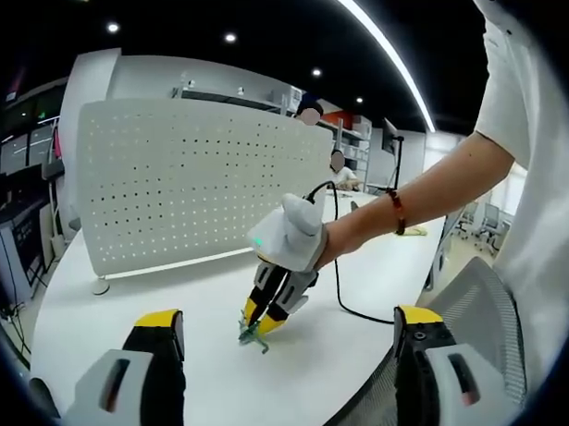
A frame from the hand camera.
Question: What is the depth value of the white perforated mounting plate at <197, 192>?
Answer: 39.3 centimeters.

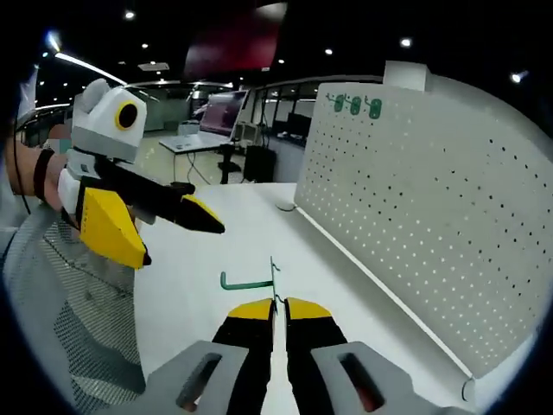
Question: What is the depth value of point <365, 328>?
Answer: 22.1 centimeters.

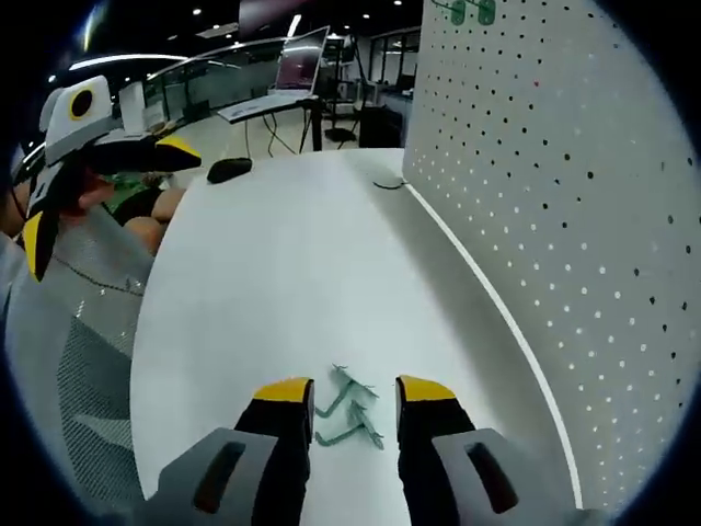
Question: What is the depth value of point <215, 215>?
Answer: 31.2 centimeters.

